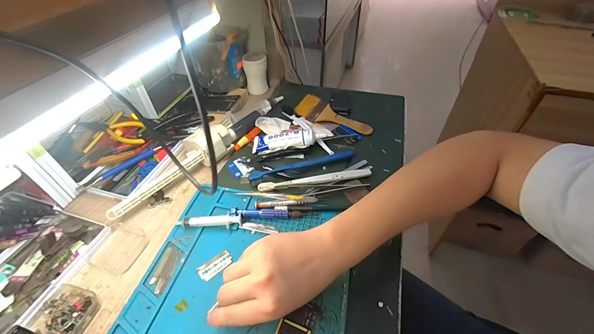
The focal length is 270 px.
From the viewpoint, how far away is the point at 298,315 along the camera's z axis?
0.30 m

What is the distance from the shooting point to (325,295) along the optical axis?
0.32m

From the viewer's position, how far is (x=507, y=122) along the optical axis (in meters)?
0.72

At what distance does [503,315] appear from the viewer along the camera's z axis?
945 mm

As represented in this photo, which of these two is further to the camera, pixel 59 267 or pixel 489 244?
pixel 489 244

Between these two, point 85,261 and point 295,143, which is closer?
point 85,261

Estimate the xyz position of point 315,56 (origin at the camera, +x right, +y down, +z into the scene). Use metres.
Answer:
(0.079, -0.479, 1.176)

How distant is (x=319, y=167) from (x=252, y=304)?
25.9cm

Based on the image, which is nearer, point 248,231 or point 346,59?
point 248,231

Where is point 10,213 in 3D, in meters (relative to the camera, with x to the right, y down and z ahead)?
(-0.413, 0.067, 0.391)

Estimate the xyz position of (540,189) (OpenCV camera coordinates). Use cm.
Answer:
(22.2, 2.1, 24.7)

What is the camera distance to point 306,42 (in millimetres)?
1159

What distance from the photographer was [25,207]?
1.296 ft

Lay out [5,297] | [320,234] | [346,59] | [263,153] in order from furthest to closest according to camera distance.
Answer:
[346,59] > [263,153] > [5,297] > [320,234]

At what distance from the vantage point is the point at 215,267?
1.120ft

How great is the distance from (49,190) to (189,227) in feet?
0.69

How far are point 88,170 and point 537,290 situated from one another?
1312 mm

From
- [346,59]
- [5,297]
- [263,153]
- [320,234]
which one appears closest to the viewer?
[320,234]

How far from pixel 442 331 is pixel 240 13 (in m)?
0.74

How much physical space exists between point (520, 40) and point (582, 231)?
2.310 ft

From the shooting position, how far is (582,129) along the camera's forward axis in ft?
1.92

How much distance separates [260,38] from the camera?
1.953ft

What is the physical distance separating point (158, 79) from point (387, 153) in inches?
22.83
